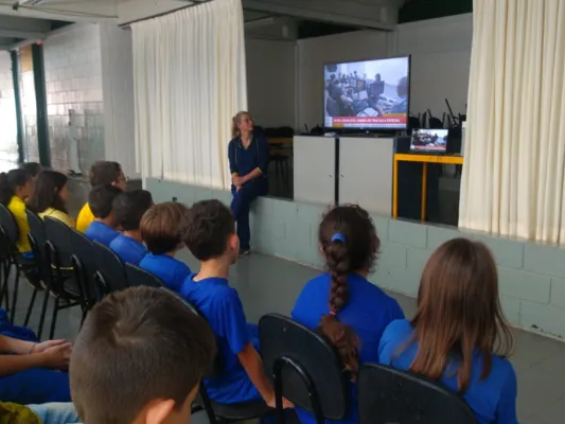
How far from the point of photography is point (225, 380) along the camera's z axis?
1.86m

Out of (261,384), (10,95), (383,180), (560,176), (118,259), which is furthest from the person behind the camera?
(10,95)

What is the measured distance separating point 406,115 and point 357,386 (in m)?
3.78

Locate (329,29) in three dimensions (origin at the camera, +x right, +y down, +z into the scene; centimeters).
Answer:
(78, -305, 933)

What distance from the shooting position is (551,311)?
10.1 ft

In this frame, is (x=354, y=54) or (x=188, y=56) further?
(x=354, y=54)

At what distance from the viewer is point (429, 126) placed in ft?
23.6

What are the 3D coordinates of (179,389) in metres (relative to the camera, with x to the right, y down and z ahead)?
(-0.16, 0.28, 0.89)

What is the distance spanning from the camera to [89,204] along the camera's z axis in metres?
3.17

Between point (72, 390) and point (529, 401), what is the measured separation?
2128 millimetres

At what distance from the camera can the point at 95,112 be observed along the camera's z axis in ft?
27.3

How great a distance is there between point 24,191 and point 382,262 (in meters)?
2.52

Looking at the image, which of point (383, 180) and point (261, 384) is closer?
point (261, 384)

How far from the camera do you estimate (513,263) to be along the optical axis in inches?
128

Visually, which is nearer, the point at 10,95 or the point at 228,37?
the point at 228,37

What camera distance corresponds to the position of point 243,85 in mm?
5320

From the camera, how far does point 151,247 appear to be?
2.38 m

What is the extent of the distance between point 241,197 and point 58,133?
19.6 ft

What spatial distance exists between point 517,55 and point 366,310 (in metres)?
2.34

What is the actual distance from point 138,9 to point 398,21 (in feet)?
12.3

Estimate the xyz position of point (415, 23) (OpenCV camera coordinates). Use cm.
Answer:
(192, -273, 803)

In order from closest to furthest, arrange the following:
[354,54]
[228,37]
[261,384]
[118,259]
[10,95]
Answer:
[261,384] < [118,259] < [228,37] < [354,54] < [10,95]

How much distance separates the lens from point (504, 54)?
3.31 m
